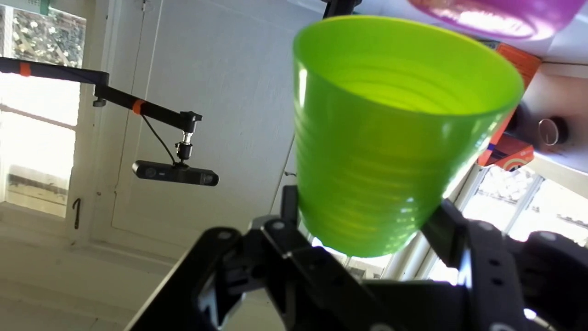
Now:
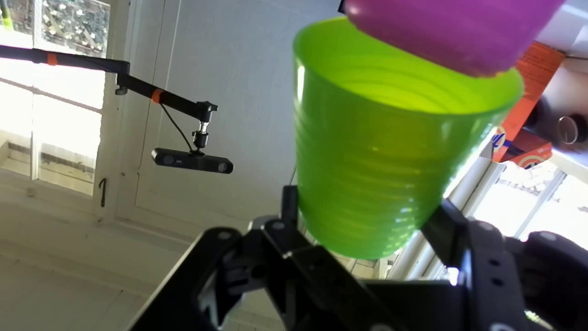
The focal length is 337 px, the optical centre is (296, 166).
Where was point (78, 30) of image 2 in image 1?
[50, 48]
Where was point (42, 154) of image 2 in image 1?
[10, 176]
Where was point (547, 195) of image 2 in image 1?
[526, 202]
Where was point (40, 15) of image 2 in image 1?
[10, 33]
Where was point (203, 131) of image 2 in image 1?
[187, 142]
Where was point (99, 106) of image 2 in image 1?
[73, 123]
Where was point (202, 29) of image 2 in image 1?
[182, 43]
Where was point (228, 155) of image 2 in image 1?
[212, 168]
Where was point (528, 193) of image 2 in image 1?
[505, 203]
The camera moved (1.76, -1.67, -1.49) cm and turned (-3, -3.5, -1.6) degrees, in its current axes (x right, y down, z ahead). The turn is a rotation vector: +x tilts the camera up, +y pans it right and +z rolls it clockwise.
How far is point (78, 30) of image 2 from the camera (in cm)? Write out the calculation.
In image 1: (50, 48)
Lens distortion: small
Corrected for the turn = (50, 48) rotated by (3, 3.5, 1.6) degrees = (79, 27)
Shift in y = 27 - 30 = -3 px, too small to triangulate
Depth: about 135.4 cm
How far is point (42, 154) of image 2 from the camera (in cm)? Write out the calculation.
In image 1: (10, 176)
Lens distortion: small
Corrected for the turn = (10, 176) rotated by (3, 3.5, 1.6) degrees = (44, 151)
Shift in y = 151 - 154 = -3 px, too small to triangulate
Depth: about 158.9 cm
